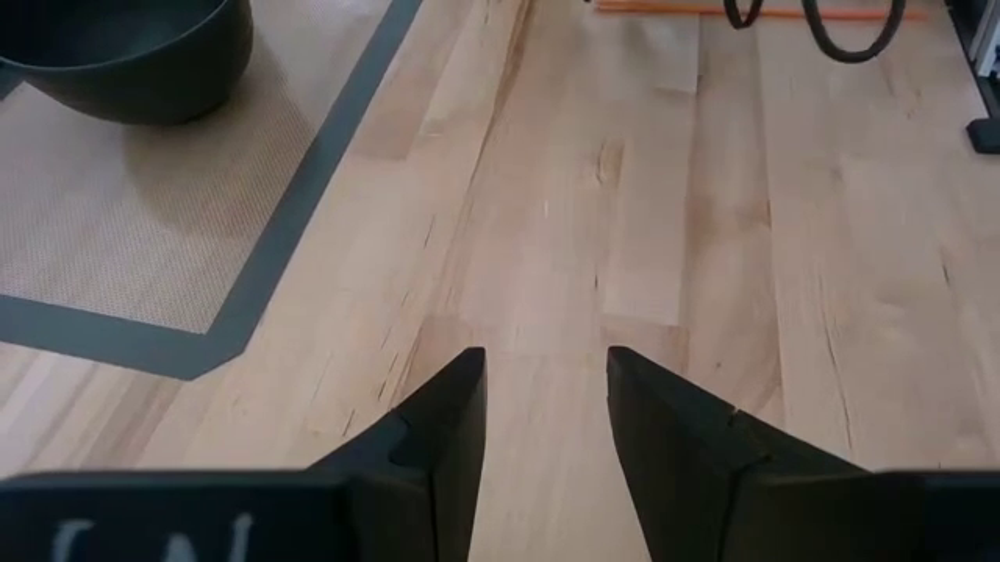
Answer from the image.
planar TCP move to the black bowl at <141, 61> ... 8.3 inches to the left, 3.1 inches up.
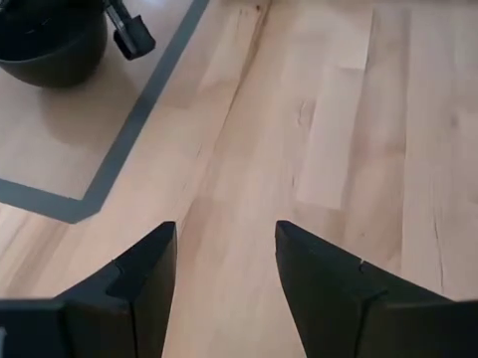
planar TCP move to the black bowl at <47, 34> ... 8.4 inches to the left, 3.8 inches up.
